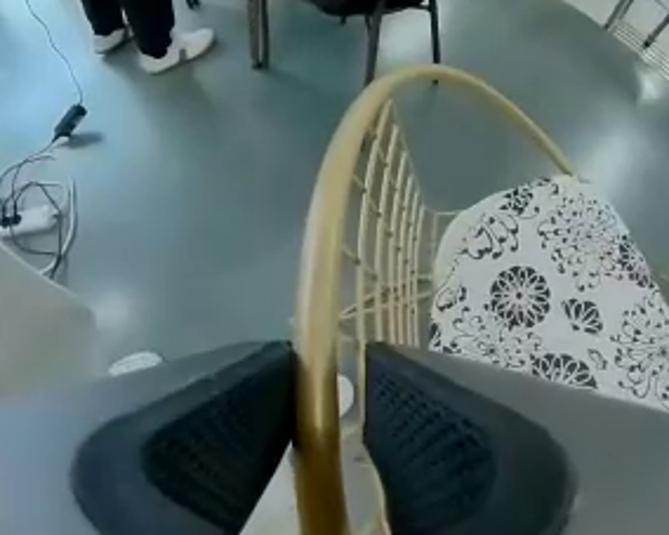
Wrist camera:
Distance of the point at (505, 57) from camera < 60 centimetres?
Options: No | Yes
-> No
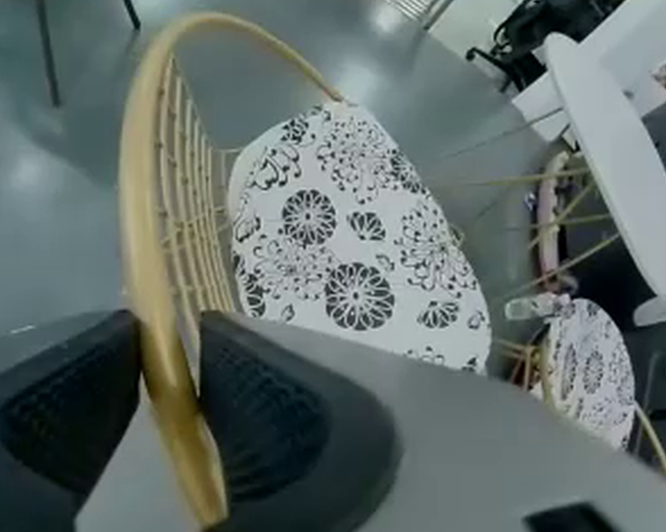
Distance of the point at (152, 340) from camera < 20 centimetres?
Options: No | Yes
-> Yes
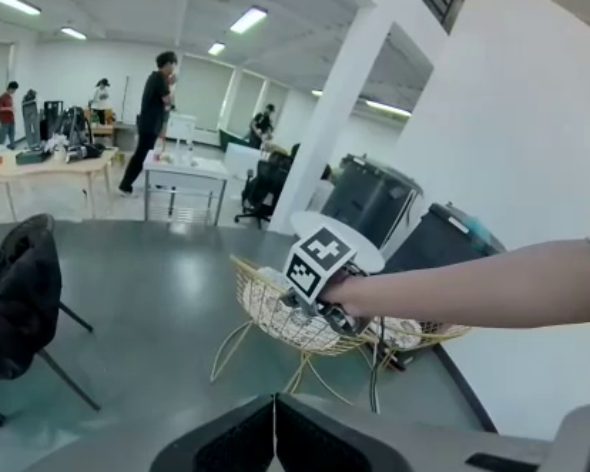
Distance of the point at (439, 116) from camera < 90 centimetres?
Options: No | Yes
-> No
